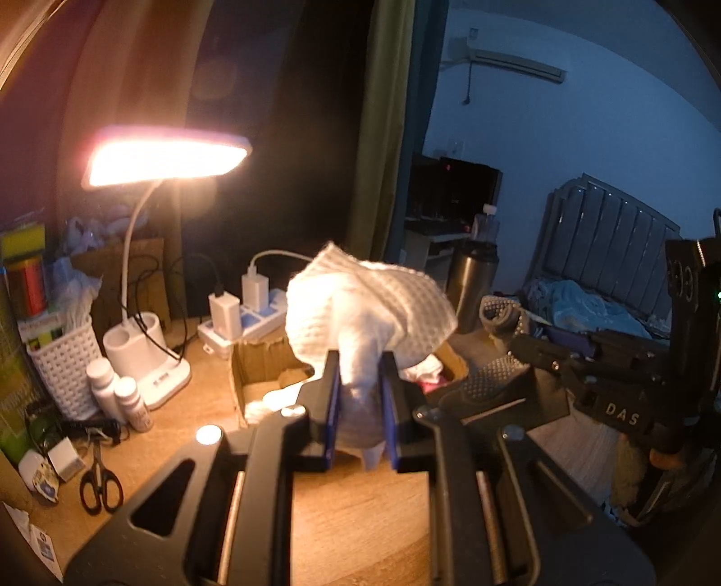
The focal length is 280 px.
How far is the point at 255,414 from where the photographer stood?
219mm

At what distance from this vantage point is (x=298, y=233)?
0.894 metres

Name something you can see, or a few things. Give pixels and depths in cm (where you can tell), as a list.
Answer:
- white basket (67,360)
- lit desk lamp (166,157): 13.9 cm
- open cardboard box (256,365): 31.4 cm
- glove (495,383): 14.6 cm
- white waffle-textured cloth (370,307): 12.1 cm

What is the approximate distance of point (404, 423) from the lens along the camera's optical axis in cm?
7.2

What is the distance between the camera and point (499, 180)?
5.239ft

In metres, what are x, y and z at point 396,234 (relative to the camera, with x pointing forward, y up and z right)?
(1.159, 0.244, 0.164)

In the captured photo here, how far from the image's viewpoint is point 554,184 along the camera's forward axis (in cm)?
157.1

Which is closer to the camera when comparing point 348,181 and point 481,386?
point 481,386

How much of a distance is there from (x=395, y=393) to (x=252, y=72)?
88.9 cm

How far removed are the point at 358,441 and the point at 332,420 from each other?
35 millimetres

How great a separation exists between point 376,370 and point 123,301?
323 millimetres

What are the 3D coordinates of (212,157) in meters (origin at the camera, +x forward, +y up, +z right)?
(0.184, 0.110, -0.120)

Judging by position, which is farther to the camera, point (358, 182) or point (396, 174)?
point (396, 174)

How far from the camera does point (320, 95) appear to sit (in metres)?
0.777

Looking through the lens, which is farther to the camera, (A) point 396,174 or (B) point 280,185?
(A) point 396,174

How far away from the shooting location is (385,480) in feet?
0.760

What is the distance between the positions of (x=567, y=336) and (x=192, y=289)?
701 millimetres

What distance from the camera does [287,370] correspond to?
32.1 cm
